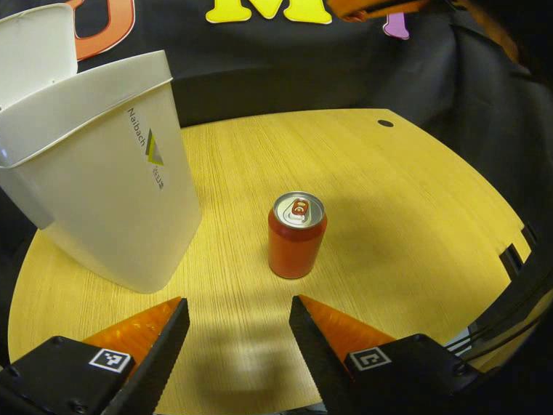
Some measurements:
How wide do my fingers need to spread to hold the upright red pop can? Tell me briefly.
The upright red pop can: about 5.4 centimeters.
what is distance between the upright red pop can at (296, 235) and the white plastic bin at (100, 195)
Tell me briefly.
I'd say 17.6 centimeters.
